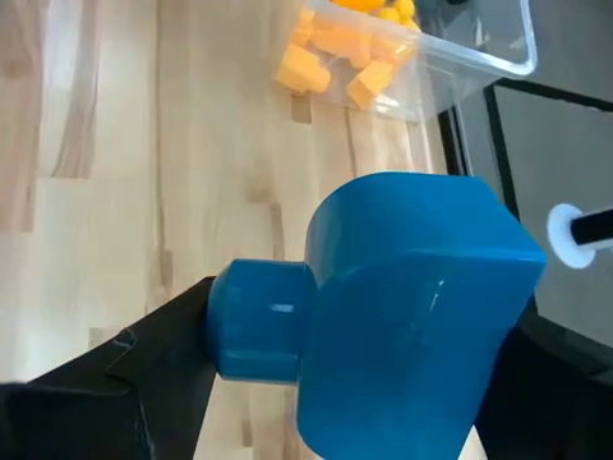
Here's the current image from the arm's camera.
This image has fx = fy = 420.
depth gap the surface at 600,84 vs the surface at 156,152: 191 centimeters.
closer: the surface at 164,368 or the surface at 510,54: The surface at 164,368.
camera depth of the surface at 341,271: 7 centimeters.
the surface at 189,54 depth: 43 centimeters.
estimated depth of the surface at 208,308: 9 centimeters.
